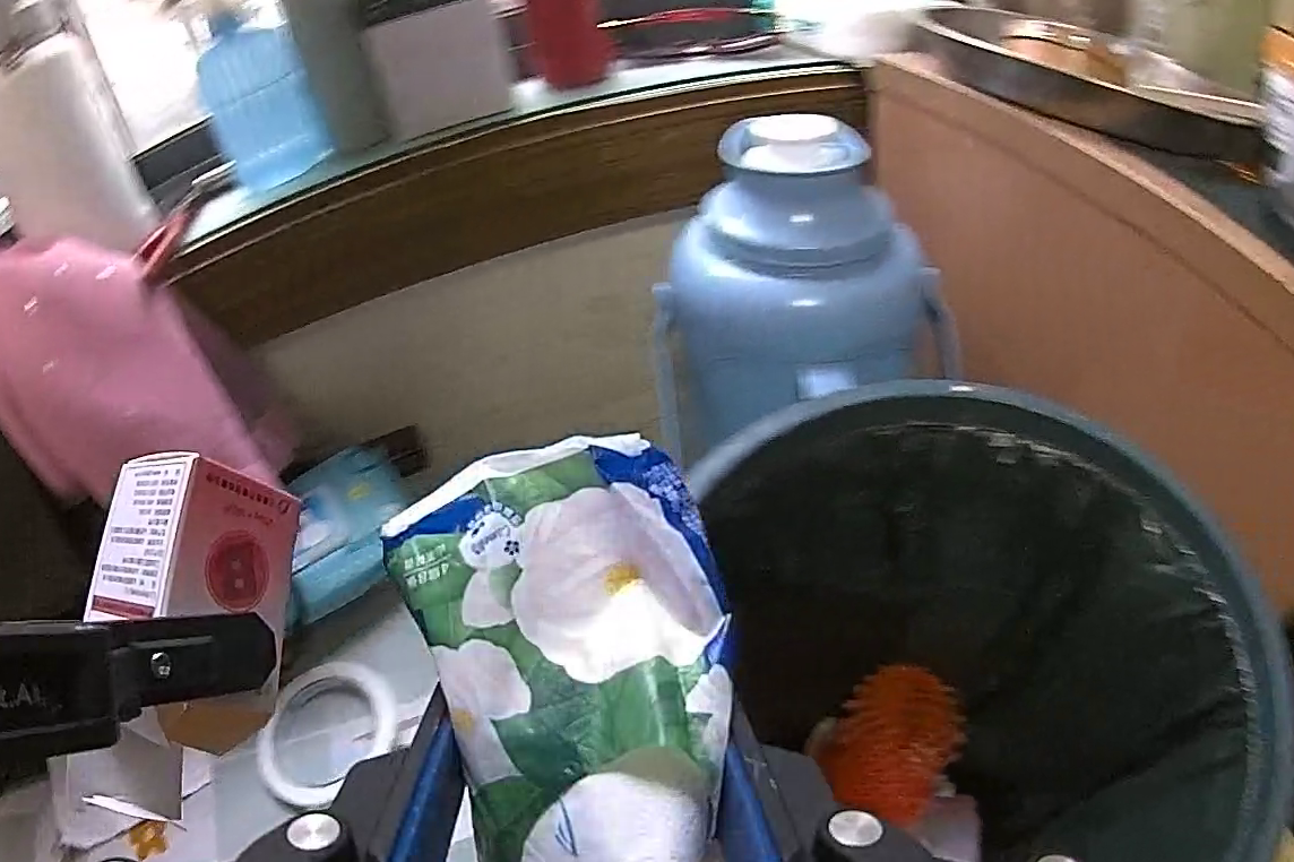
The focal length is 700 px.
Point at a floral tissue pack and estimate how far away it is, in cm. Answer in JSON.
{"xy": [559, 584], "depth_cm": 11.0}
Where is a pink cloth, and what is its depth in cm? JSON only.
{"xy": [82, 354], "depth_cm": 33.2}
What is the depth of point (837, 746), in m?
0.373
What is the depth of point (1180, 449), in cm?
24.4
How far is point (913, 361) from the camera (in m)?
0.348
